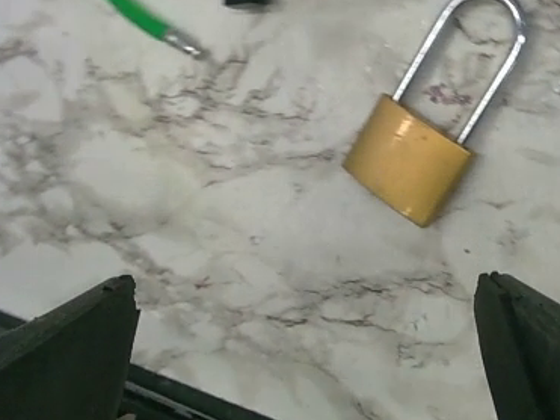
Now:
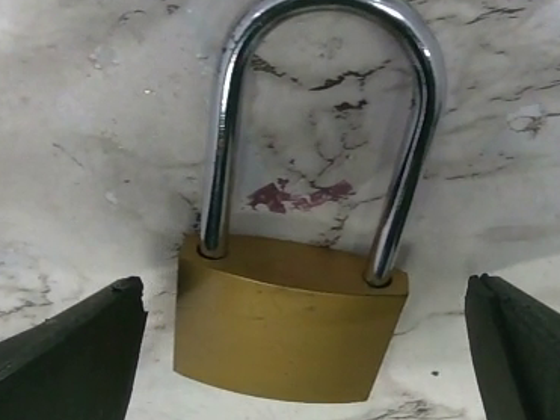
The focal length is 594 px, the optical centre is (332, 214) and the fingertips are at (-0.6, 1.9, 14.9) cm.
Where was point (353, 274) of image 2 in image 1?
[452, 138]
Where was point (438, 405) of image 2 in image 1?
[459, 284]
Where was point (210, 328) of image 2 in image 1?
[372, 135]
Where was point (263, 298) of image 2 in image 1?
[405, 123]
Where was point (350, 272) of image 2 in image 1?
[451, 138]
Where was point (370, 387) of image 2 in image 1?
[428, 217]
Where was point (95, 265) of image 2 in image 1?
[341, 104]
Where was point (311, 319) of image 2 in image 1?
[422, 146]
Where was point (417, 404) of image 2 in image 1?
[447, 276]
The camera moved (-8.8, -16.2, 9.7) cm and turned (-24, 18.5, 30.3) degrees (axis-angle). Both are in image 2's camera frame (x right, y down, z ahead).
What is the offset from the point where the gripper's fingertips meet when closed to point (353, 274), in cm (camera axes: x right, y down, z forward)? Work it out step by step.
Match in image 1: (452, 138)
Lens distortion: small
Corrected for the turn = (452, 138) rotated by (24, -18.5, -30.3) degrees = (130, -144)
Parallax in y = -144 - 274 = -418 px
Pixels from centre = -144 - 214 = -358 px
Depth = (focal length * move down - pixels from centre * move ahead) / parallax = (594 * (-16.2) - (-358) * 9.7) / (-418) = (-9622.8 - (-3472.6)) / (-418) = -6150.2 / (-418) = 14.7 cm
Right of the camera = (x - centre x) * depth / focal length = (353 - 332) * 14.7 / 594 = 0.5 cm
Down from the camera = (y - centre y) * depth / focal length = (274 - 214) * 14.7 / 594 = 1.5 cm
Offset = (right, down, depth) - fingertips = (0.5, 1.5, 14.7) - (-0.6, 1.9, 14.9) = (1.1, -0.4, -0.2) cm
Between the fingers? yes
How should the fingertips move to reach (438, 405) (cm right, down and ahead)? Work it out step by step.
Match in image 1: (459, 284)
Lens distortion: small
Corrected for the turn = (459, 284) rotated by (24, -18.5, -30.3) degrees = (223, 14)
Parallax in y = 14 - 405 = -391 px
Pixels from centre = 14 - 214 = -200 px
Depth = (focal length * move down - pixels from centre * move ahead) / parallax = (594 * (-16.2) - (-200) * 9.7) / (-391) = (-9622.8 - (-1940)) / (-391) = -7682.8 / (-391) = 19.6 cm
Right of the camera = (x - centre x) * depth / focal length = (438 - 332) * 19.6 / 594 = 3.5 cm
Down from the camera = (y - centre y) * depth / focal length = (405 - 214) * 19.6 / 594 = 6.3 cm
Offset = (right, down, depth) - fingertips = (3.5, 6.3, 19.6) - (-0.6, 1.9, 14.9) = (4.1, 4.4, 4.7) cm
Between the fingers? no
